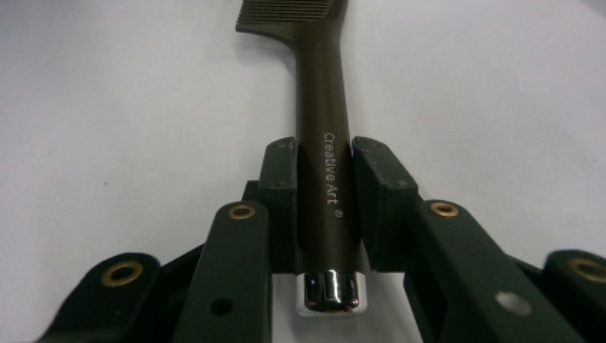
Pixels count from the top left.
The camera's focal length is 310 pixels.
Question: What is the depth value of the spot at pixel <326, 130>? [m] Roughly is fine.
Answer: It's 0.10 meters away.

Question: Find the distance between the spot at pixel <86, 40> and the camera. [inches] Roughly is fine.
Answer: That's 6 inches.

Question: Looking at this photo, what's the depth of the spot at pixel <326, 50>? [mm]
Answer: That's 119 millimeters.

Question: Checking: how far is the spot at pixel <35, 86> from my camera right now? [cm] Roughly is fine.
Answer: It's about 14 centimeters away.

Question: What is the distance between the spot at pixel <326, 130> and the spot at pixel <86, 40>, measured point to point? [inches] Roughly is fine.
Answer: Best guess: 5 inches.

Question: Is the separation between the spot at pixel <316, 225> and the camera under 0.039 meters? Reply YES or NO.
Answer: NO

